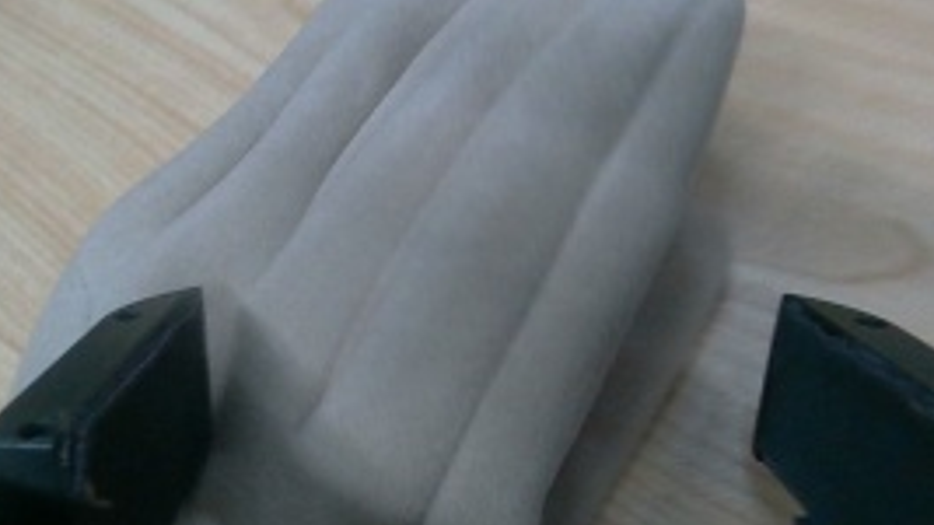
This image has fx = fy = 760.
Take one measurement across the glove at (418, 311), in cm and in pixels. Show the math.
Physical span ≈ 8.9 cm
Endpoints: (187, 153), (625, 453)
Apparent span = √((625 − 187)² + (453 − 153)²) = 531 px
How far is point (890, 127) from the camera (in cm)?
12.3
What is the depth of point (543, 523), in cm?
11.1
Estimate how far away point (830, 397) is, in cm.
7.8
